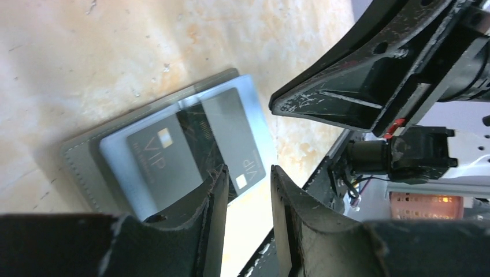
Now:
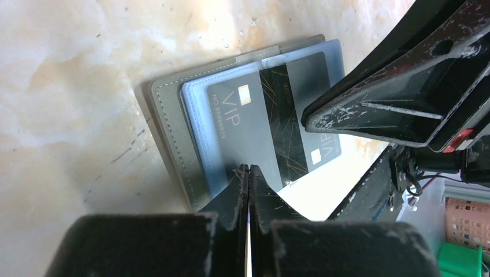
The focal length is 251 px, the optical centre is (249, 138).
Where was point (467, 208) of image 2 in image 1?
[406, 199]
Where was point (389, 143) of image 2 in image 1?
[327, 153]
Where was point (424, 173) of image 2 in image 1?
[362, 176]
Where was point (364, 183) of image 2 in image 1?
hidden
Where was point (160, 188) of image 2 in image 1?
hidden
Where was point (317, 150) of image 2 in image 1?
[242, 176]
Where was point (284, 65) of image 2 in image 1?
[200, 104]
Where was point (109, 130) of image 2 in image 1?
[4, 200]
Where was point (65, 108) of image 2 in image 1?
out of view
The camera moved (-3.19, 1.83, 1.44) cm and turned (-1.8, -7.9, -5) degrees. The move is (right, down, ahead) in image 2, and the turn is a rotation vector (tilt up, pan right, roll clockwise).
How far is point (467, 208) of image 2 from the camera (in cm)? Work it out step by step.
Match in image 1: (406, 199)
Lens distortion: small
With the camera's turn undone = (406, 199) rotated by (1.8, 7.9, 5) degrees = (451, 213)
Parallax in x = 451 − 467 = -16 px
Pixels from centre = 451 − 249 = 202 px
Depth = (focal length × move right − pixels from centre × move ahead) / parallax = (251 × (-3.19) − 202 × 1.44) / (-16) = (-800.69 − 290.88) / (-16) = -1091.57 / (-16) = 68.2 cm
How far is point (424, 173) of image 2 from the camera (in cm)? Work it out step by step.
Match in image 1: (362, 176)
Lens distortion: small
With the camera's turn undone = (362, 176) rotated by (1.8, 7.9, 5) degrees = (402, 182)
Parallax in x = 402 − 424 = -22 px
Pixels from centre = 402 − 249 = 153 px
Depth = (focal length × move right − pixels from centre × move ahead) / parallax = (251 × (-3.19) − 153 × 1.44) / (-22) = (-800.69 − 220.32) / (-22) = -1021.01 / (-22) = 46.4 cm
